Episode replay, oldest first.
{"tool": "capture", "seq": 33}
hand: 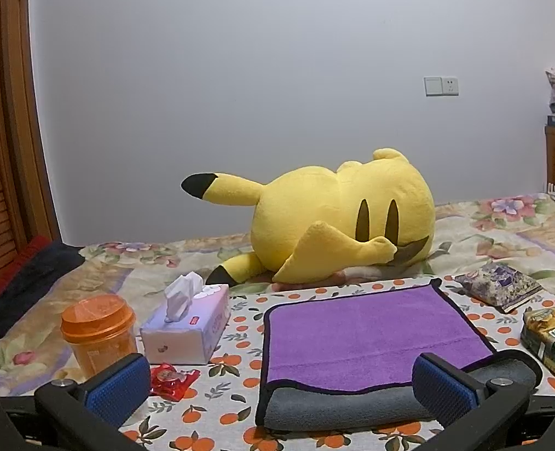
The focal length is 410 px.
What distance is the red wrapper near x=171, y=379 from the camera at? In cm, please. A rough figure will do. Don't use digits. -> Forty-six centimetres.
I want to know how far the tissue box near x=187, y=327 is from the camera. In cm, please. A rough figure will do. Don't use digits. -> Fifty-one centimetres.
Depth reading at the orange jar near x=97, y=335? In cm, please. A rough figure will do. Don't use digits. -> Thirty-six centimetres.
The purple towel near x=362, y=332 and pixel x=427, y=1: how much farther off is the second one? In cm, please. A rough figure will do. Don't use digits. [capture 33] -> One hundred eleven centimetres.
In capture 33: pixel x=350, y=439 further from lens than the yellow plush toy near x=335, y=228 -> No.
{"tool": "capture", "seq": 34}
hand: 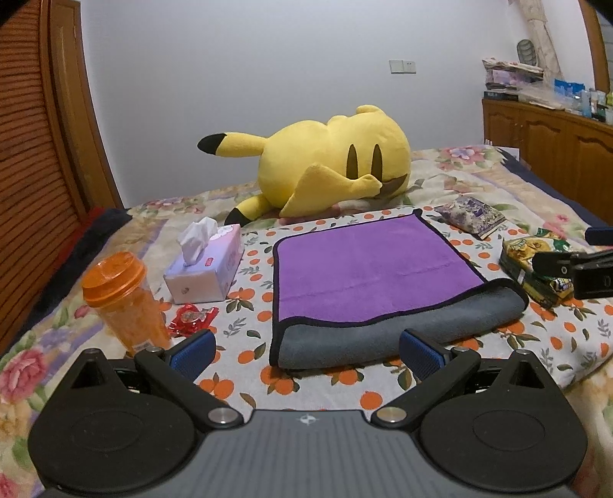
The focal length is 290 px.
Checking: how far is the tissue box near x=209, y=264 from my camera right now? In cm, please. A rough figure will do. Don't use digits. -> Thirty-nine centimetres.
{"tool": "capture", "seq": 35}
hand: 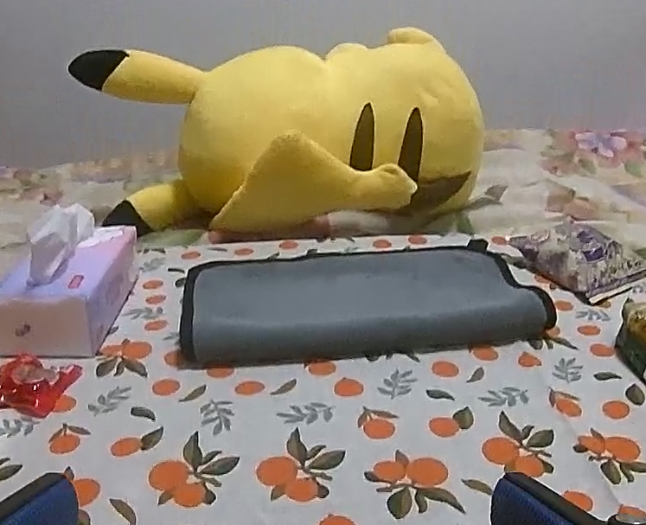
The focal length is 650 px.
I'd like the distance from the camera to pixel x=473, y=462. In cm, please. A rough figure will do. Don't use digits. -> Thirty-seven centimetres.
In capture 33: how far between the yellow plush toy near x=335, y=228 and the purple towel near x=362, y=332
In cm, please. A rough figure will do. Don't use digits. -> Twenty-three centimetres.
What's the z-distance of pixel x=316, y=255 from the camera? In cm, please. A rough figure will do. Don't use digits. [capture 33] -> Seventy-three centimetres.
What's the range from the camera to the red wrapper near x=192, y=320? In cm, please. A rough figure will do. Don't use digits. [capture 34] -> Thirty-six centimetres.
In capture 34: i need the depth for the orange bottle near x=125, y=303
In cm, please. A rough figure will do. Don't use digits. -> Twenty-five centimetres.
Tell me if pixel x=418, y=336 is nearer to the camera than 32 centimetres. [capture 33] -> No.
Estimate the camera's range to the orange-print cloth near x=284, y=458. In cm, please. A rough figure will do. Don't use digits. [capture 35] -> Thirty-eight centimetres.
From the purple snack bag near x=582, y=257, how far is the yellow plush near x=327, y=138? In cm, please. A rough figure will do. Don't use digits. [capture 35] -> Thirty-three centimetres.
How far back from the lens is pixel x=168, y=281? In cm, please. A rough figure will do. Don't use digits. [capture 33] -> Ninety centimetres.
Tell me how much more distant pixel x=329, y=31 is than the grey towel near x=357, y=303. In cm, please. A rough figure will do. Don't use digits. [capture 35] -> One hundred twenty-one centimetres.
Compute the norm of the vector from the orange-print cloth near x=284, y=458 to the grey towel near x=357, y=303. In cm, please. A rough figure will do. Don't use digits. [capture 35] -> Nineteen centimetres.
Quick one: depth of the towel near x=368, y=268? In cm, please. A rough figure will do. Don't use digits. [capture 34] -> Forty-two centimetres.
